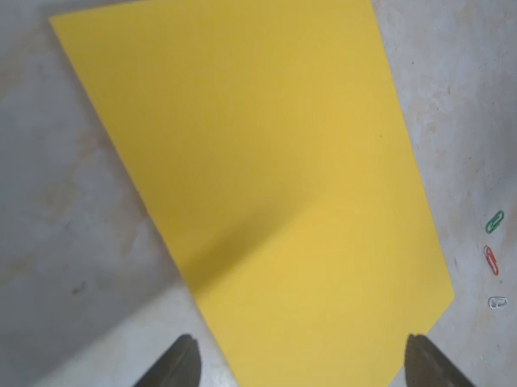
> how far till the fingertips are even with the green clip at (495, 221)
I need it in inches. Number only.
5
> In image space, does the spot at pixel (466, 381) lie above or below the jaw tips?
below
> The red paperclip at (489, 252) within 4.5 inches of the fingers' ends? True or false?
false
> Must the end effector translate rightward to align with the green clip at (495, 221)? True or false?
true
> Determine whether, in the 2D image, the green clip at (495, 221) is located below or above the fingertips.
above
